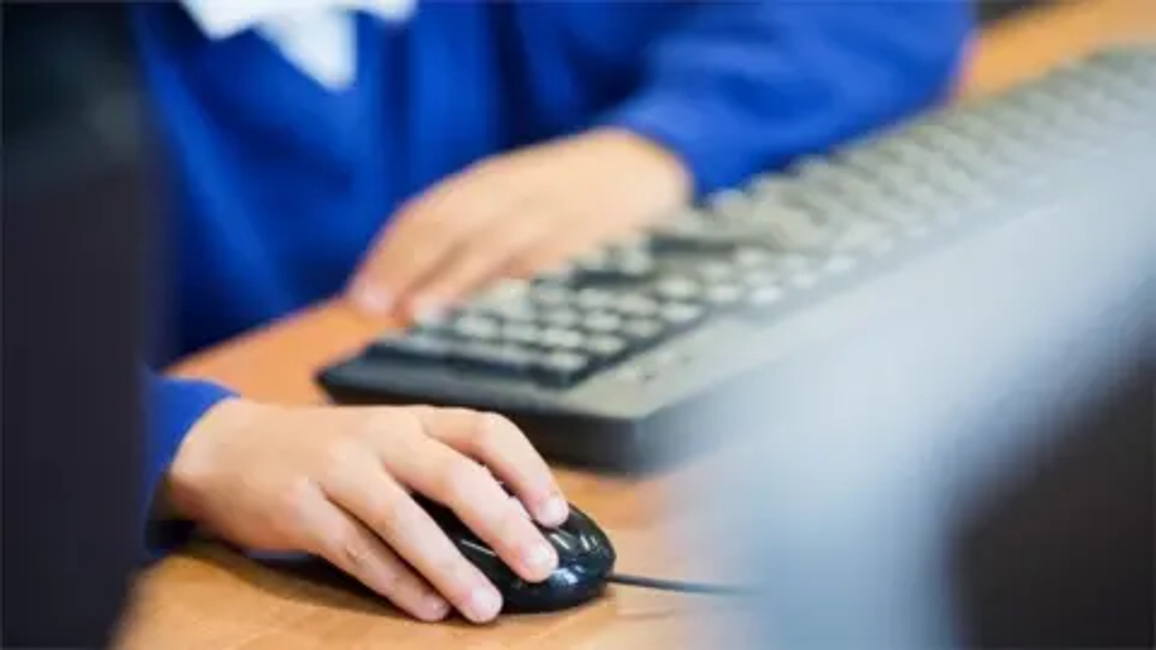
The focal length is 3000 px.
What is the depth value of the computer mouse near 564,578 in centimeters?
103.2 centimeters
